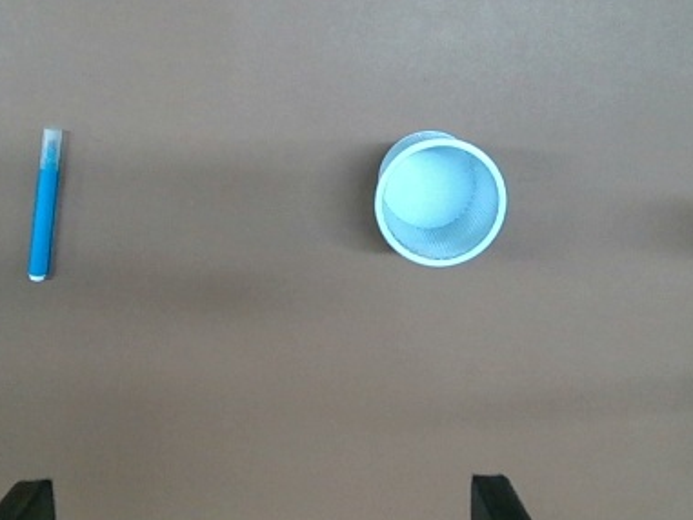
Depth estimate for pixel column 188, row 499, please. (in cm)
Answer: 65.4 cm
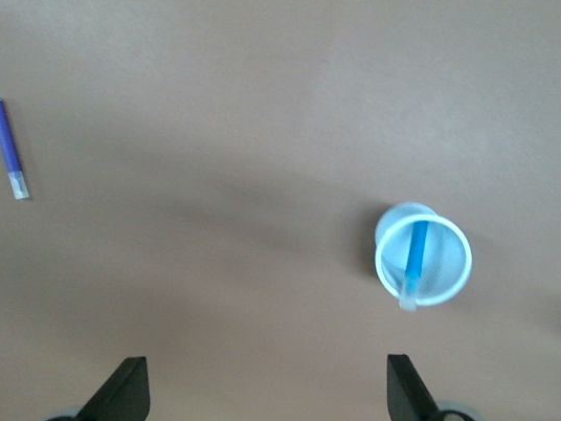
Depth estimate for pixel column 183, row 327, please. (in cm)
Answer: 53.9 cm
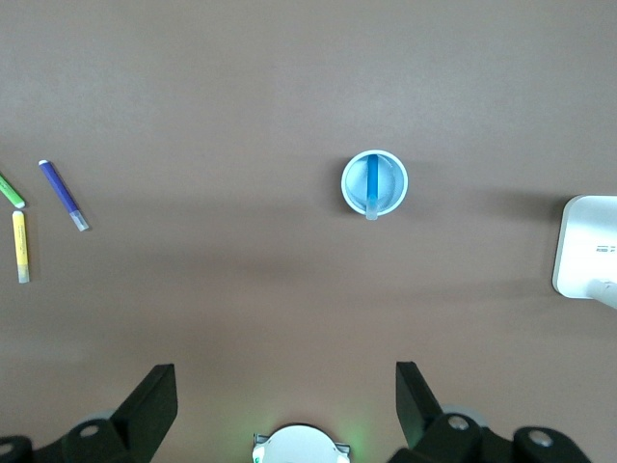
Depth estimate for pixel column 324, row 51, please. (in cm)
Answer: 56.3 cm
